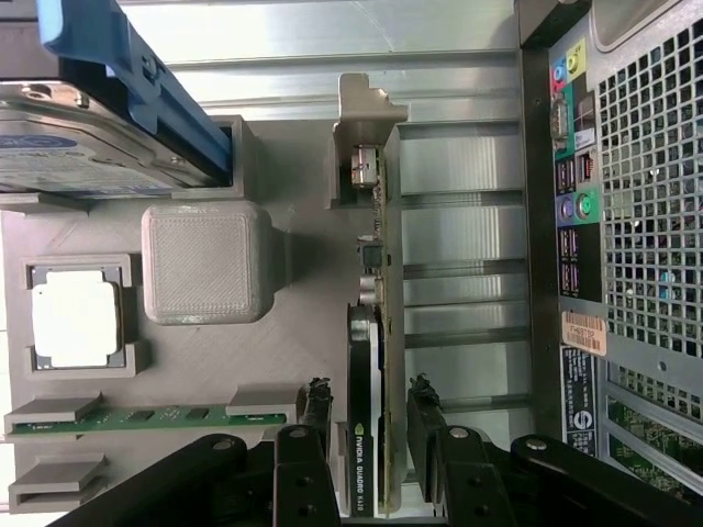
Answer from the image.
> Which is closer to where the photo was taken from, point (575, 306) or the gpu at (363, 373)? Answer in JSON.
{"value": "gpu at (363, 373)"}
> Point (683, 217) vs point (124, 453): is the first one nearer the camera? Answer in JSON.
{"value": true}
> Which one is deeper in the image, point (580, 62) or point (45, 29)? Answer in JSON.
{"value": "point (580, 62)"}
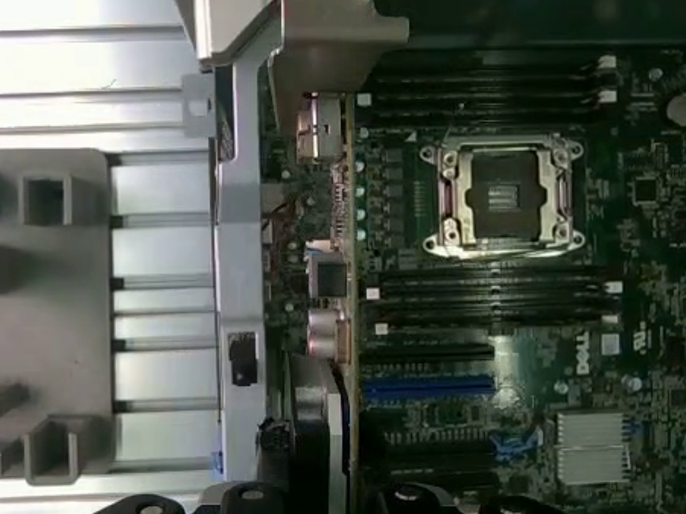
> Which is closer to where the photo was taken from, point (23, 403) or point (317, 57)? Answer in JSON.
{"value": "point (317, 57)"}
> The thin dark flat gpu card at (317, 475) vs point (73, 11): is the first one nearer the camera? Answer in JSON.
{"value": true}
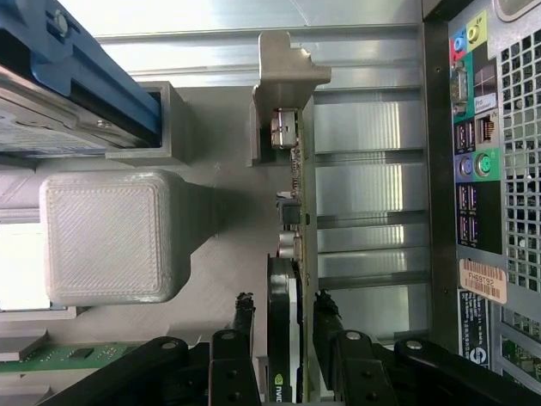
> Which is closer to where the photo was taken from, the gpu at (286, 341) or point (464, 158)? Answer in JSON.
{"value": "gpu at (286, 341)"}
